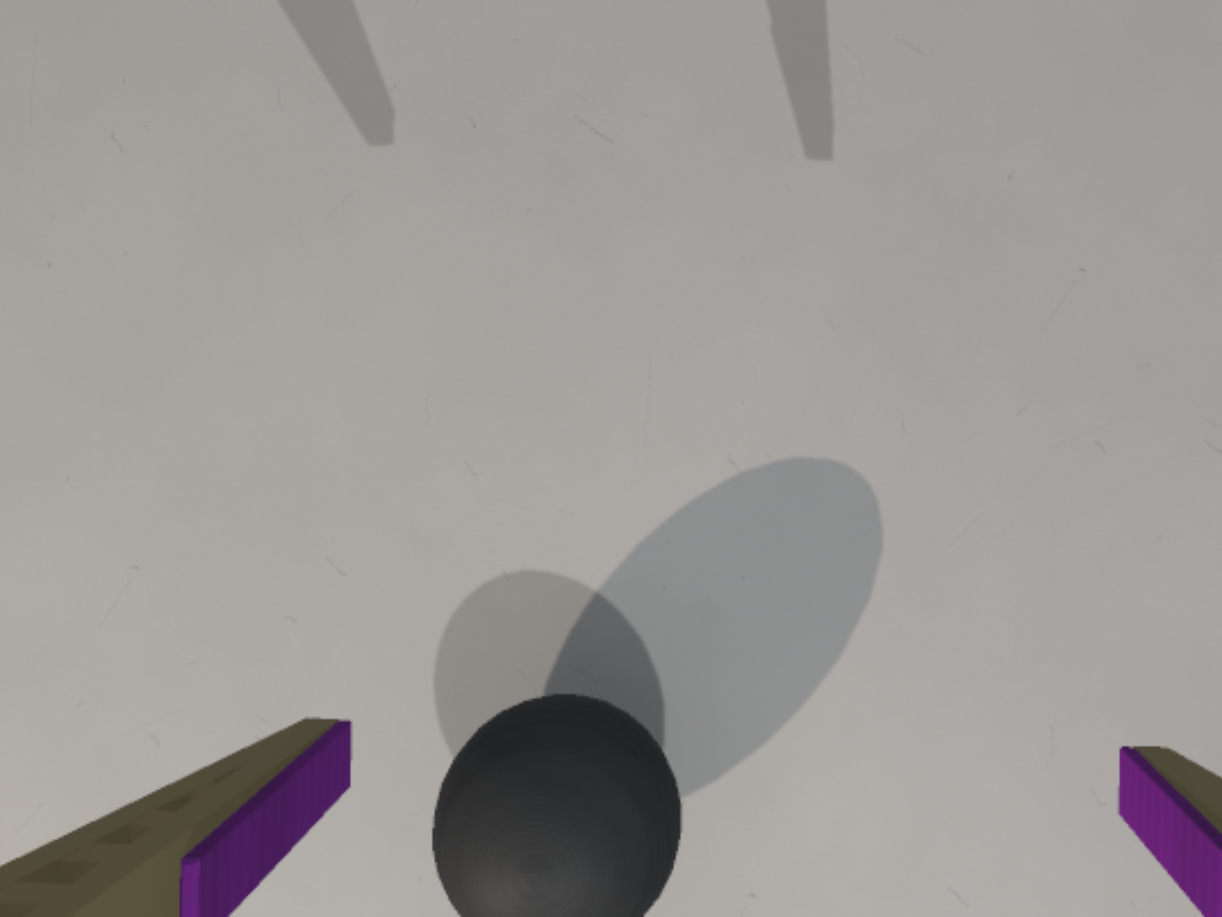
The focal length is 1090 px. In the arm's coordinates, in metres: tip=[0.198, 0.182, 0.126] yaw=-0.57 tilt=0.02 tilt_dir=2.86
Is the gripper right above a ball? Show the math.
Ball: at (558, 813)
Spot straight below the gripper: (747, 555)
Offset right in the image ≈ -0.037 m
Offset up in the image ≈ -0.045 m
Image right, in the arm's axes = (cos(yaw), sin(yaw)) = (cos(-0.57), sin(-0.57)) = (0.842, -0.540)
Image up, in the arm's axes = (-sin(yaw), cos(yaw)) = (0.540, 0.842)
Move = offset right × image right + offset up × image up = -0.037 × (0.842, -0.540) + (-0.045) × (0.540, 0.842) = (-0.055, -0.018) m
New position = tip + move = (0.198, 0.182) + (-0.055, -0.018) = (0.143, 0.164) m
Distance to move = √((-0.055)² + (-0.018)²) = 0.058 m
Lined up (within 0.02 m)? 0.058 ≥ 0.02, so no
